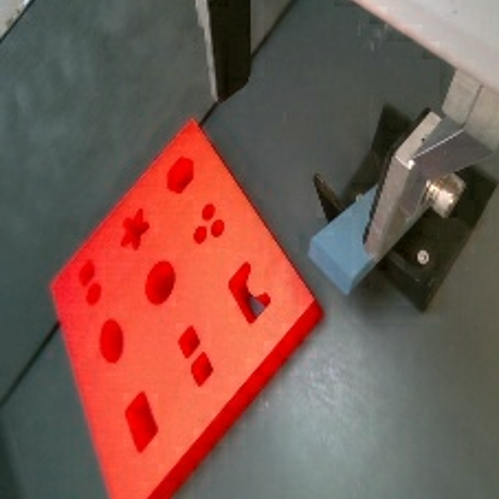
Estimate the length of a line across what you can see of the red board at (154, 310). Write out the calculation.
Physical size ≈ 24.9 cm
Edge pixels: (81, 247), (254, 396)
Size in the image = √((254 - 81)² + (396 - 247)²) = 228 px
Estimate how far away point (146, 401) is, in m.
0.346
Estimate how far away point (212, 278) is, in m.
0.346
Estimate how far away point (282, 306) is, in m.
0.315
